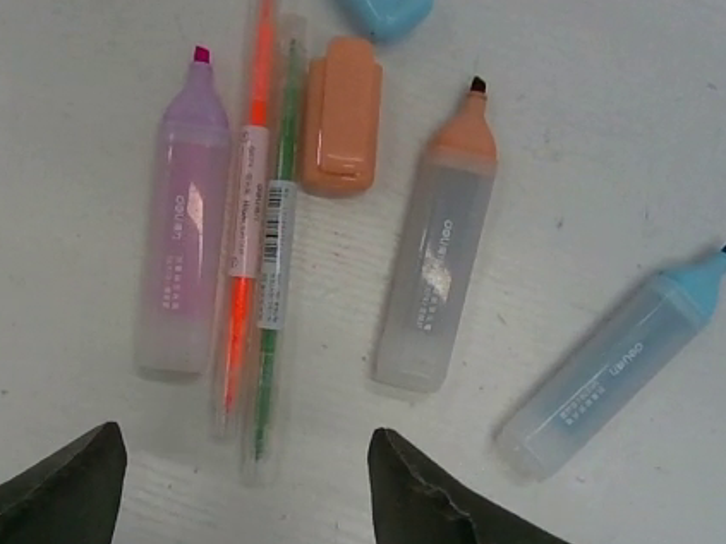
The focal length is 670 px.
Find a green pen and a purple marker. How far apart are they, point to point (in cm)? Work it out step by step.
Green pen: pixel (294, 59), depth ≈ 21.9 cm
Purple marker: pixel (194, 129), depth ≈ 21.2 cm
Gap across the image ≈ 4.1 cm
Depth gap = 21.9 − 21.2 = 0.7 cm
Straight-line distance = √(gap across the image² + depth gap²) = √(4.1² + 0.7²) = 4.2 cm
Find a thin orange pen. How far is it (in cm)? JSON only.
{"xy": [251, 170], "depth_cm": 21.8}
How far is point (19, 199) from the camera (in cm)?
22.3
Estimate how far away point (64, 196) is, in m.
0.223
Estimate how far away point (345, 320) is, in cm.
23.0
